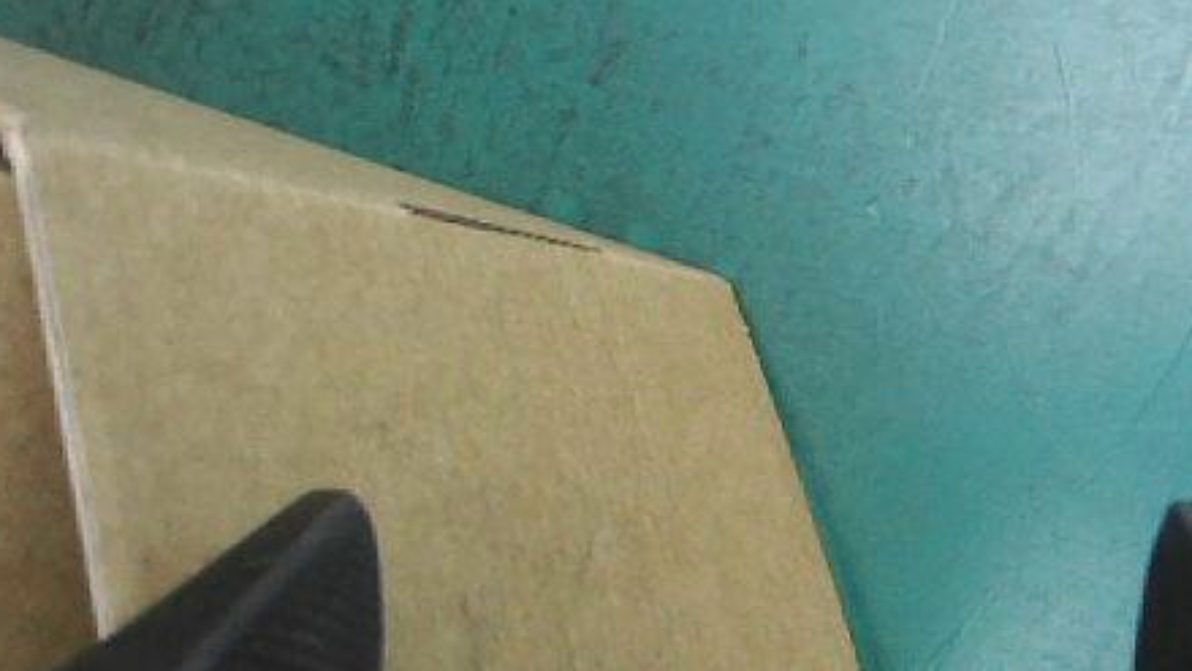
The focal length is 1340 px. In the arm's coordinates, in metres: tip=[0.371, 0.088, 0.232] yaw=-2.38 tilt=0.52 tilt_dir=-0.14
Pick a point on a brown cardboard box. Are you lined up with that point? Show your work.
Brown cardboard box: pixel (164, 316)
Going straight down, the gripper lands at: (1008, 434)
Gap right in the image ≈ -0.049 m
Gap up in the image ≈ 0.024 m
Image right, in the arm's axes = (cos(yaw), sin(yaw)) = (cos(-2.38), sin(-2.38)) = (-0.724, -0.690)
Image up, in the arm's axes = (-sin(yaw), cos(yaw)) = (0.690, -0.724)
Move = gap right × image right + gap up × image up = -0.049 × (-0.724, -0.690) + 0.024 × (0.690, -0.724) = (0.052, 0.016) m
Goal = tip + move = (0.371, 0.088) + (0.052, 0.016) = (0.423, 0.104) m
Distance to move = √(0.052² + 0.016²) = 0.054 m
Lined up (within 0.02 m)? 0.054 ≥ 0.02, so no
